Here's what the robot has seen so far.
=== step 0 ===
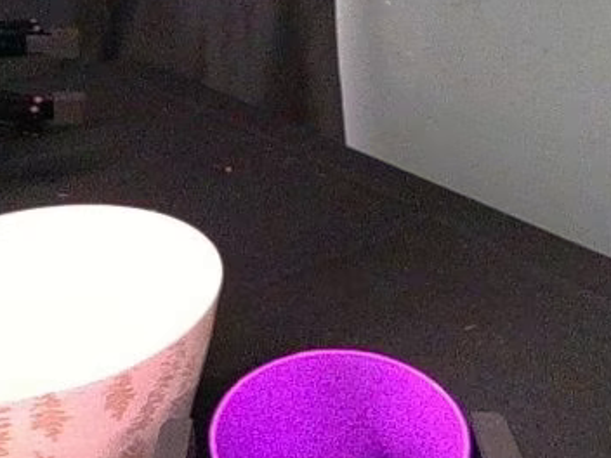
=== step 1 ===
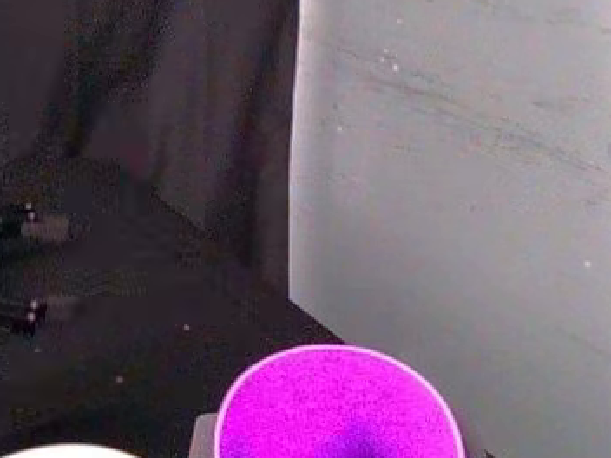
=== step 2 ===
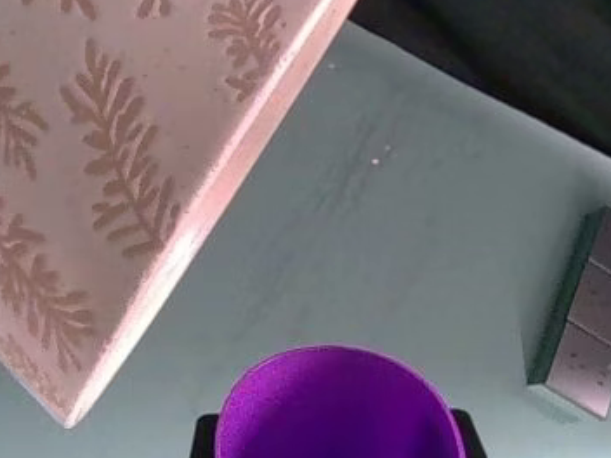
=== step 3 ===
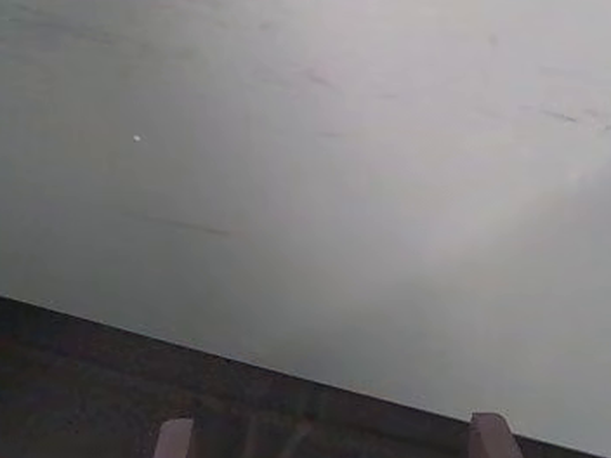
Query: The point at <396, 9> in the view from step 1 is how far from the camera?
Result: 88.7 cm
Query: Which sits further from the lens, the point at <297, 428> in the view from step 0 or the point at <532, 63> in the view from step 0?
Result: The point at <532, 63> in the view from step 0
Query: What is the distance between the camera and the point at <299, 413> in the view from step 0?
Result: 16.9 cm
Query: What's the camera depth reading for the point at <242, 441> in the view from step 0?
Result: 16.2 cm
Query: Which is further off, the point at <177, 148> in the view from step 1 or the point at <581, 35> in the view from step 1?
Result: The point at <177, 148> in the view from step 1
